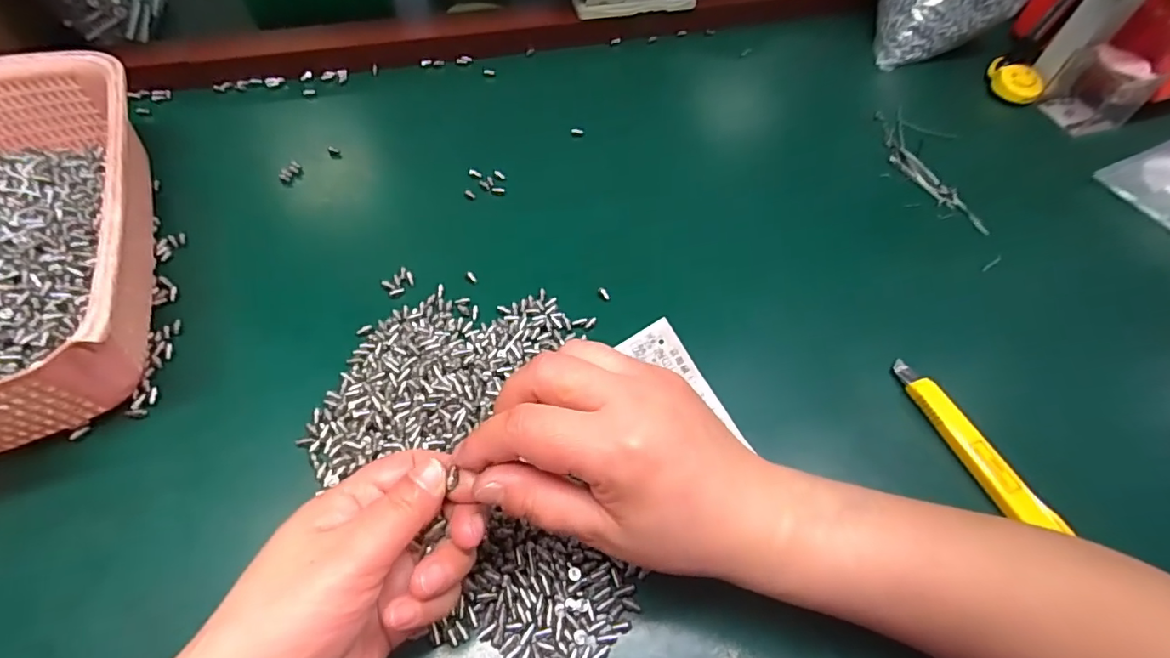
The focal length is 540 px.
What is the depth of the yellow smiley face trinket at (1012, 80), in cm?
54.5
